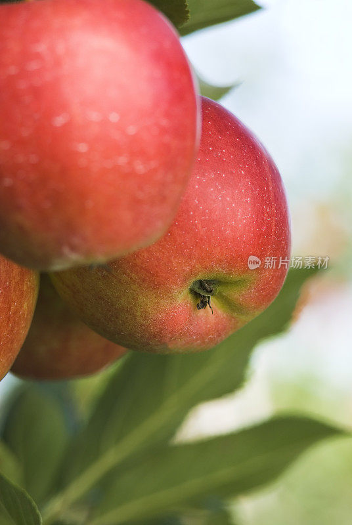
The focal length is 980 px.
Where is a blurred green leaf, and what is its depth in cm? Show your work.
Position in the image: (173, 388)
Edges: (66, 470), (312, 273)
Apparent size = √((312 − 66)² + (470 − 273)²) = 315 px
Actual size ≈ 11.9 cm
Depth = focal length × actual size ÷ apparent size = 980 × 11.9 ÷ 315 = 37.0 cm
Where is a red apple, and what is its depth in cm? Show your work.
Position in the image: (196, 254)
Edges: (123, 344), (271, 159)
Apparent size = √((271 − 123)² + (344 − 159)²) = 237 px
Actual size ≈ 6.4 cm
Depth = focal length × actual size ÷ apparent size = 980 × 6.4 ÷ 237 = 26.5 cm
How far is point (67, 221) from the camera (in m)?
0.216
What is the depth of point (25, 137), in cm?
21.2
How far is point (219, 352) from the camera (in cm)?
36.1
